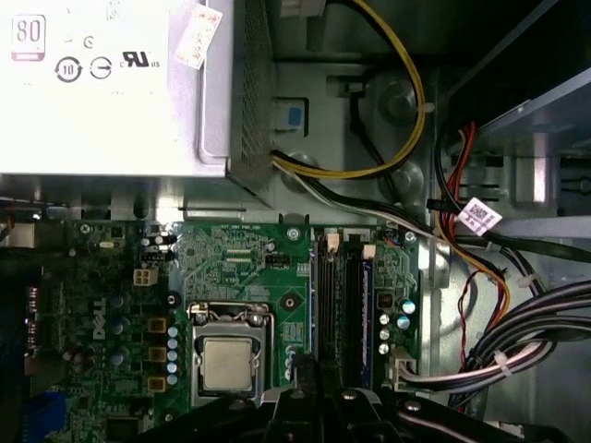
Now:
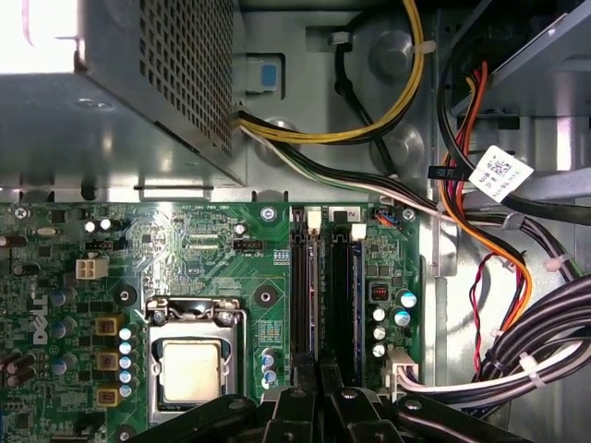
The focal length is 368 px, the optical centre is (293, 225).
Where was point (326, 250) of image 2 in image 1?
[341, 265]
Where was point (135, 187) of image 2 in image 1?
[179, 208]
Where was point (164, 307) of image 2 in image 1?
[205, 310]
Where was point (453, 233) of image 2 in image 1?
[447, 252]
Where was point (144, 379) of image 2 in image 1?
[186, 370]
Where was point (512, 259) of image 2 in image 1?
[493, 276]
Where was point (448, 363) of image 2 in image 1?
[440, 358]
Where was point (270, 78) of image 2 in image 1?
[295, 119]
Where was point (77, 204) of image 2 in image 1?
[131, 222]
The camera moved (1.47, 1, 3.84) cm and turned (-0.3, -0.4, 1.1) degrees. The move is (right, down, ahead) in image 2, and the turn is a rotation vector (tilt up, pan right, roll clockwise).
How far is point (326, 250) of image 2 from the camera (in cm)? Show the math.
In image 1: (341, 265)
Lens distortion: small
With the camera's turn undone = (341, 265) rotated by (0.3, 0.4, -1.1) degrees = (344, 262)
Parallax in x = 344 − 326 = 18 px
Pixels from centre = 344 − 293 = 51 px
Depth = (focal length × move right − pixels from centre × move ahead) / parallax = (368 × 1.47 − 51 × 3.84) / 18 = (540.96 − 195.84) / 18 = 345.12 / 18 = 19.2 cm
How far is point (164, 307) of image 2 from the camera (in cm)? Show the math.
In image 1: (205, 310)
Lens distortion: small
With the camera's turn undone = (205, 310) rotated by (0.3, 0.4, -1.1) degrees = (209, 309)
Parallax in x = 209 − 164 = 45 px
Pixels from centre = 209 − 293 = -84 px
Depth = (focal length × move right − pixels from centre × move ahead) / parallax = (368 × 1.47 − (-84) × 3.84) / 45 = (540.96 − (-322.56)) / 45 = 863.52 / 45 = 19.2 cm
